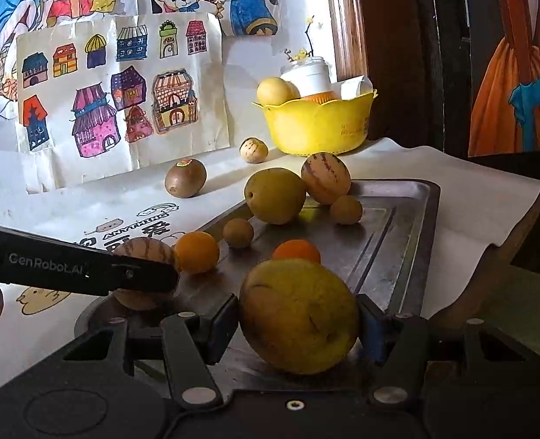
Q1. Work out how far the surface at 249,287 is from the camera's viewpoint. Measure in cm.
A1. Maybe 12.5 centimetres.

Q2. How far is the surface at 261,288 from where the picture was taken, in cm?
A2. About 12.0 centimetres from the camera.

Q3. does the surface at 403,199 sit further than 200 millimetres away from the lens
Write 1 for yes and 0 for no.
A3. 1

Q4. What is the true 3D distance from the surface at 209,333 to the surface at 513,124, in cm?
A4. Estimated: 101.3 centimetres.

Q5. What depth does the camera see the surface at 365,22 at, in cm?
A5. That's 52.6 centimetres.

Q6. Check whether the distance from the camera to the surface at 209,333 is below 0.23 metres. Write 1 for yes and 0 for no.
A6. 1

